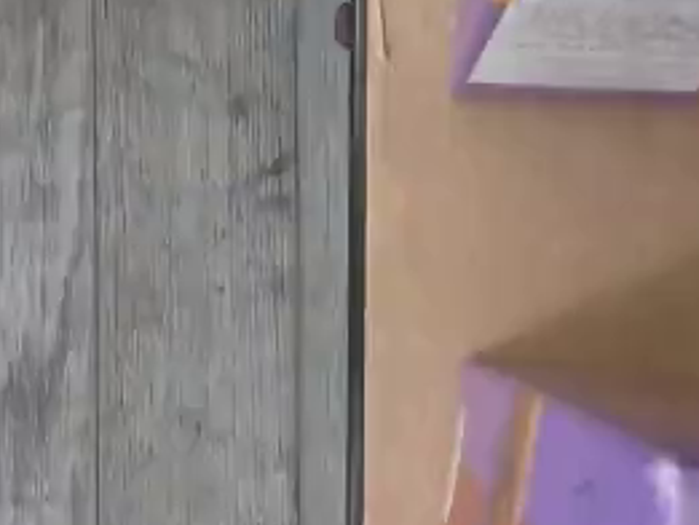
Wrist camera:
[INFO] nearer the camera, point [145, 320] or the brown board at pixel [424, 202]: the brown board at pixel [424, 202]
